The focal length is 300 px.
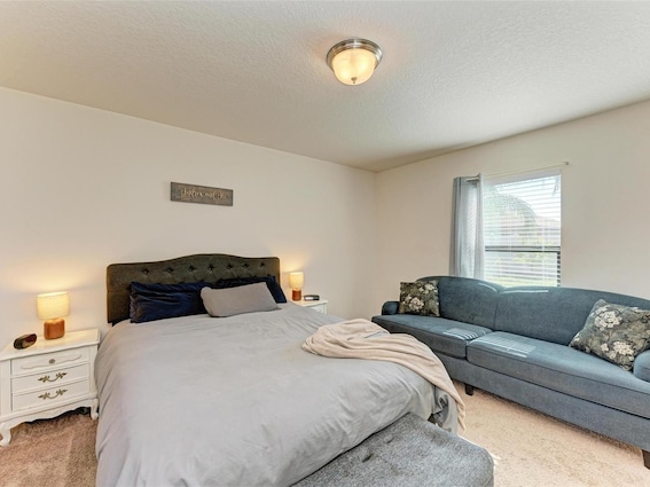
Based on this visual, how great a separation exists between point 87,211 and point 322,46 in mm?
2380

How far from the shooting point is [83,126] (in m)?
2.61

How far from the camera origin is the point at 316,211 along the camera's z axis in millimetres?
4215

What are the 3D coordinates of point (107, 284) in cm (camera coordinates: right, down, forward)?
(-192, 36, 269)

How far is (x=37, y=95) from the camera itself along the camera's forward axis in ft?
8.02

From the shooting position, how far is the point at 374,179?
4944mm

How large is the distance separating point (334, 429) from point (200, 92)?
8.08 feet

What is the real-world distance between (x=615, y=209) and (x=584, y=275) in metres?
0.64

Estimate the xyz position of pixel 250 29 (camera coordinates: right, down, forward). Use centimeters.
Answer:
(-41, -119, 166)

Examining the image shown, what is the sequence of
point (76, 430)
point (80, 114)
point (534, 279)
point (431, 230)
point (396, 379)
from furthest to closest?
point (431, 230) > point (534, 279) > point (80, 114) > point (76, 430) > point (396, 379)

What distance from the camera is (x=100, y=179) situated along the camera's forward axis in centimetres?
269

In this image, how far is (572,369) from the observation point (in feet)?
6.63

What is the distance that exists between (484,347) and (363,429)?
1629mm

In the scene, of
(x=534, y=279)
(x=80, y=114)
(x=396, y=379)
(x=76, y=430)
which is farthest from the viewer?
(x=534, y=279)

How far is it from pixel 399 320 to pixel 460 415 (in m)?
1.49

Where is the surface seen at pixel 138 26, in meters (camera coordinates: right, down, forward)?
(-1.02, -1.19, 1.66)

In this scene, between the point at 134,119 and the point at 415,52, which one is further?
the point at 134,119

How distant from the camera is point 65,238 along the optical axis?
2542 millimetres

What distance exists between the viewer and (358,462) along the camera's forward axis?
1.23 metres

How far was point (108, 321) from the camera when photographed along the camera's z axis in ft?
8.81

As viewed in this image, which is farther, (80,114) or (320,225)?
(320,225)

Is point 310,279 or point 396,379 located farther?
point 310,279

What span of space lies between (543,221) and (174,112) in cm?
375
